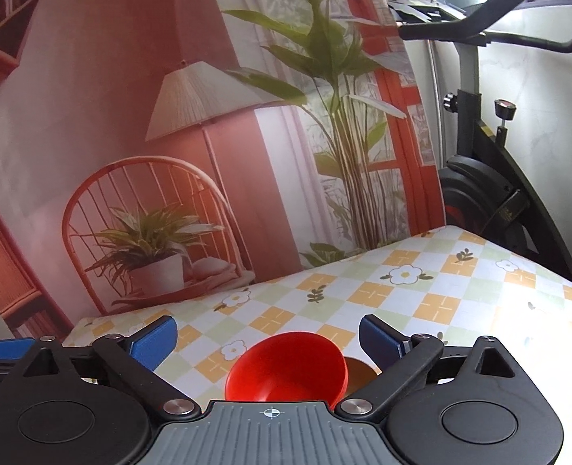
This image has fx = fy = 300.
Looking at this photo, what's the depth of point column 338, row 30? approximately 55.0 cm
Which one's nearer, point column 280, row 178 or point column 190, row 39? point column 190, row 39
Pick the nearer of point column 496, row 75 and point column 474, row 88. point column 474, row 88
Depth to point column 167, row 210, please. approximately 62.1 cm
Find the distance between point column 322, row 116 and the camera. approximately 61.5 cm
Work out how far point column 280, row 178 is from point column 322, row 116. approximately 16.3 cm
